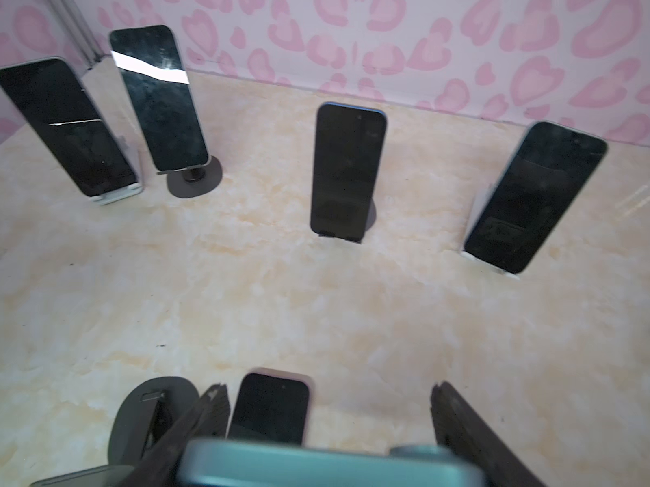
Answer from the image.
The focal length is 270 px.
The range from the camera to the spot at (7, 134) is 21in.
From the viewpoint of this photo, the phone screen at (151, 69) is 12in away.
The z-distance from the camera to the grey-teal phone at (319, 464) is 2in.
